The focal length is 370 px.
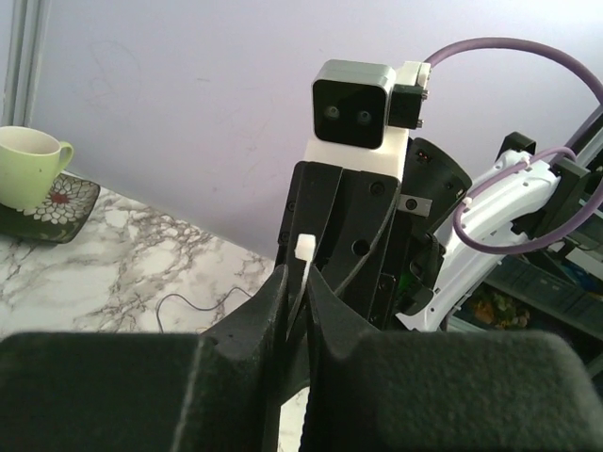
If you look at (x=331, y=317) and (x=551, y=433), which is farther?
(x=331, y=317)

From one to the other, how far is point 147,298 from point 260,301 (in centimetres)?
49.4

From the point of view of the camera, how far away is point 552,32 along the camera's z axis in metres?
0.641

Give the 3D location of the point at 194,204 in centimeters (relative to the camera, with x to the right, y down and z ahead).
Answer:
(-23.8, -5.0, 82.2)

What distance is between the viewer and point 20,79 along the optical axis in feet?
2.287

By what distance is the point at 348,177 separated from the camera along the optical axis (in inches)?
7.85

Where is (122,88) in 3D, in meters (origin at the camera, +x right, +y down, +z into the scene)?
(-0.348, -0.272, 0.714)

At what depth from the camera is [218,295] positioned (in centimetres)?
61.4

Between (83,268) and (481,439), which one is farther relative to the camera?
(83,268)

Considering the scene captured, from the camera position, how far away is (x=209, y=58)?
68.4 cm

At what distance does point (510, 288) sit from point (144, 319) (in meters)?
2.560

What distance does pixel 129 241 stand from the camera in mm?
623

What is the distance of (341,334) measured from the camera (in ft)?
0.264

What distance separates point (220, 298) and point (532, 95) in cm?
68.4

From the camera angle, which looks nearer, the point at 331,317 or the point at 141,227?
the point at 331,317

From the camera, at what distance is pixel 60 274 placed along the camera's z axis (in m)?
0.506

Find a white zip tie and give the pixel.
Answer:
(303, 252)

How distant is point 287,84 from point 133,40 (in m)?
0.295
